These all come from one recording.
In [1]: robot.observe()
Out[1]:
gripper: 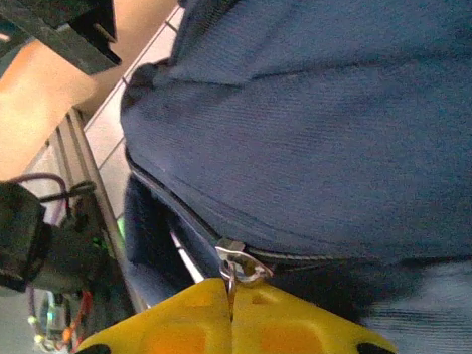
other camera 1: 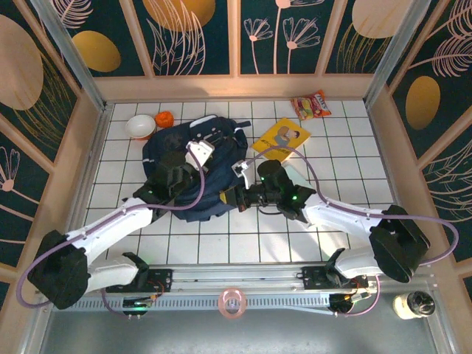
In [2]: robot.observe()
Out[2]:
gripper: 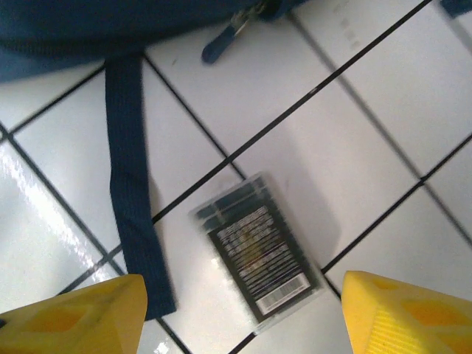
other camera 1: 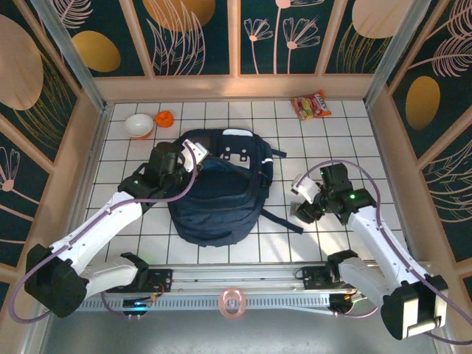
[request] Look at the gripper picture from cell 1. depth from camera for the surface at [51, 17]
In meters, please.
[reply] ~0.081 meters
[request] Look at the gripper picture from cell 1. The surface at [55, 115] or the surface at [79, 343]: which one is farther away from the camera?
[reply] the surface at [55, 115]
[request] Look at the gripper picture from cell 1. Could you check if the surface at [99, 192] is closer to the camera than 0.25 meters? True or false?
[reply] false
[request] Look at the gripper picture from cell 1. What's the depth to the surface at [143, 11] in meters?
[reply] ~0.592 meters
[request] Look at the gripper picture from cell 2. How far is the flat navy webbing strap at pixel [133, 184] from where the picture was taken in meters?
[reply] ~0.187 meters
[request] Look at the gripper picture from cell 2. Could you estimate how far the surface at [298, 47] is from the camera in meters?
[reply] ~0.206 meters
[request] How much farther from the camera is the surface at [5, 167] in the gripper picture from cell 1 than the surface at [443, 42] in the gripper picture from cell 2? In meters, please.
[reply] 0.423 meters
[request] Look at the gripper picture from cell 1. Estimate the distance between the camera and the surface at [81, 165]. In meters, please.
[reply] ~0.531 meters
